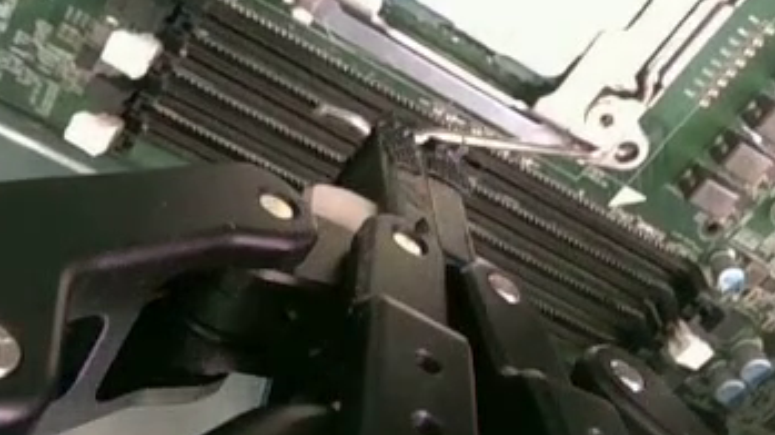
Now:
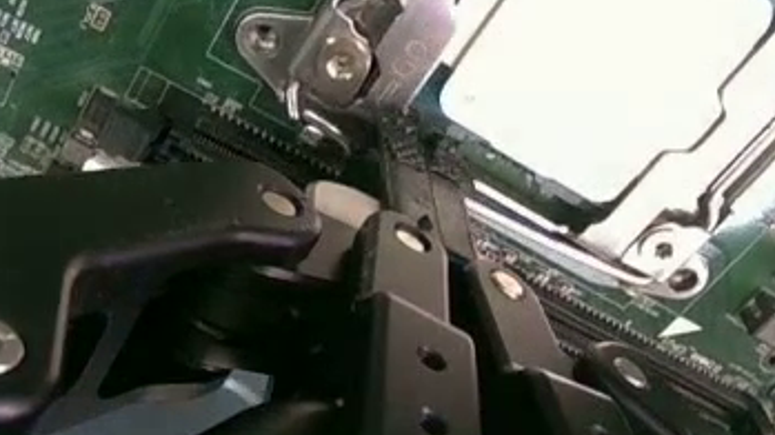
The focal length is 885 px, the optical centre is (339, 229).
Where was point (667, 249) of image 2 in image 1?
[609, 120]
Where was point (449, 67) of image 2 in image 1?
out of view
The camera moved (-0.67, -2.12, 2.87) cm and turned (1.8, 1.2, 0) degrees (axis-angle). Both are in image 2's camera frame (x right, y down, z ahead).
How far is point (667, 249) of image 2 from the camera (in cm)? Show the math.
In image 1: (609, 120)
Lens distortion: small
Without the rotation = (609, 120) rotated by (-1.8, -1.2, 0) degrees = (588, 149)
Shift in y = 149 - 249 = -100 px
Pixels from centre = 149 - 229 = -80 px
Depth = (focal length · move down - pixels from centre · move ahead) / shift = (885 · (-2.12) - (-80) · 2.87) / (-100) = (-1876.2 - (-229.6)) / (-100) = -1646.6 / (-100) = 16.5 cm
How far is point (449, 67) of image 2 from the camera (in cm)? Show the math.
In image 1: out of view, so can't triangulate
Estimated depth ≈ 14.3 cm
